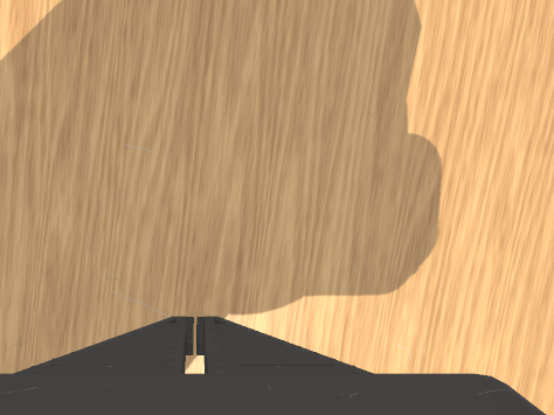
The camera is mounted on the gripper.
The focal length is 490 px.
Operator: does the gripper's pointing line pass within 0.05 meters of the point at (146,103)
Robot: No.
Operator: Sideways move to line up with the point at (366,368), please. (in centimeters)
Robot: Right by 6.1 centimeters.
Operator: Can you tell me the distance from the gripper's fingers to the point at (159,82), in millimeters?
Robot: 79 millimeters.
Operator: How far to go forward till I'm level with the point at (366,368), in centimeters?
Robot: 1.6 centimeters.
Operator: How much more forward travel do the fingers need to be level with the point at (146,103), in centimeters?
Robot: 1.6 centimeters.
